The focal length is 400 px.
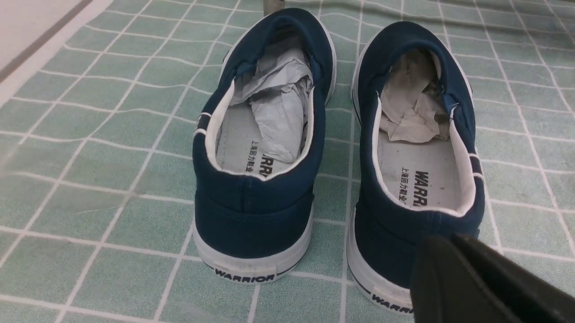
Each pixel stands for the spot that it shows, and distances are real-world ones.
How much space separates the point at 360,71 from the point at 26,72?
0.951ft

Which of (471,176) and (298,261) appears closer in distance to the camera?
(471,176)

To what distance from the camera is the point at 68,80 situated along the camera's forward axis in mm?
351

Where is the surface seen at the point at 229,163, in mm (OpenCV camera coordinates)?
(-39, -2, 260)

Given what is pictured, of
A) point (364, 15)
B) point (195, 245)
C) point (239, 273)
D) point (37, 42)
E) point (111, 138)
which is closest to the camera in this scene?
point (239, 273)

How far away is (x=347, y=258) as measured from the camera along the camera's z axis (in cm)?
24.2

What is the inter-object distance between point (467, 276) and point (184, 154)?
23.6cm

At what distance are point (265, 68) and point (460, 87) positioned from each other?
0.127 m

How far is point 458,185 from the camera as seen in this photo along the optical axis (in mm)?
214

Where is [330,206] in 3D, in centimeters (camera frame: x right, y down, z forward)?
(2.7, 2.7, 26.9)

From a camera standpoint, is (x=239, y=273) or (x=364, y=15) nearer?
(x=239, y=273)

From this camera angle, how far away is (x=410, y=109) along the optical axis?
0.959 feet

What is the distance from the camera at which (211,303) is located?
0.720 ft

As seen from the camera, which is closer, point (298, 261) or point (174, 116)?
point (298, 261)

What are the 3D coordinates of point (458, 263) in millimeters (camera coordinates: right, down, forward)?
(41, 23, 99)

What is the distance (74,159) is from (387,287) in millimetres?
225

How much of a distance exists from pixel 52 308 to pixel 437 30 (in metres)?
0.436

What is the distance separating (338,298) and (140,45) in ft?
1.017

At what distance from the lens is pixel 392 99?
29.5 cm

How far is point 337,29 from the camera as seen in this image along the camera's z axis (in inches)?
17.23

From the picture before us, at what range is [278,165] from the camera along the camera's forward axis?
25.9 cm

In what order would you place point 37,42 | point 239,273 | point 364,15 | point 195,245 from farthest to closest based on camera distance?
1. point 364,15
2. point 37,42
3. point 195,245
4. point 239,273

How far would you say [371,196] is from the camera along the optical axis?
0.648 ft
